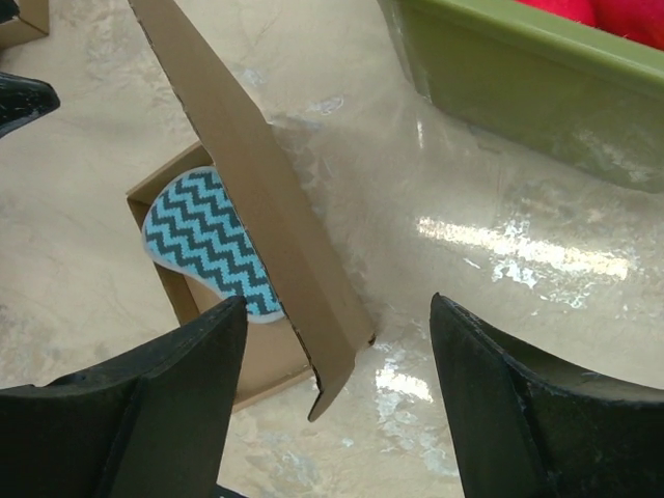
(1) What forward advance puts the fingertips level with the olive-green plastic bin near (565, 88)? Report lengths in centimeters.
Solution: 8.1 cm
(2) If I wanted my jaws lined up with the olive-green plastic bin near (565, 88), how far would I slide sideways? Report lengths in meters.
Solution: right: 0.096 m
